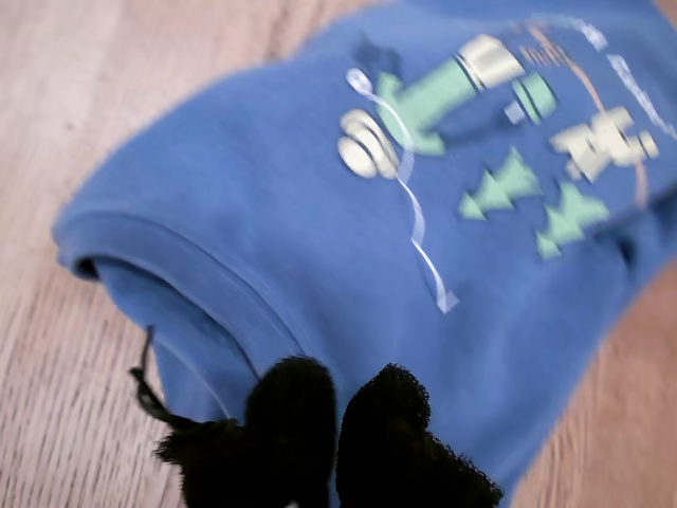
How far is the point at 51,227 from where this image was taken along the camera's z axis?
14.1 cm

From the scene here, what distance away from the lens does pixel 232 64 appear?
0.524ft
